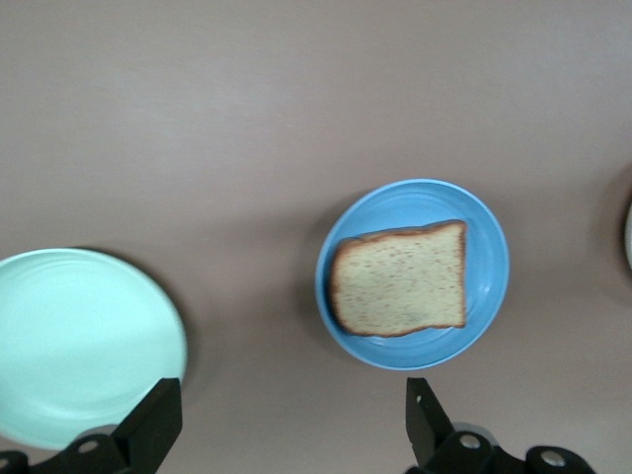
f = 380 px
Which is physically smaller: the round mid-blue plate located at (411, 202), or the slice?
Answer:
The slice
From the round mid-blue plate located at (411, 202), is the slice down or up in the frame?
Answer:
Down
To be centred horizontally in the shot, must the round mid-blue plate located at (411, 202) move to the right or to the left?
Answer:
Left
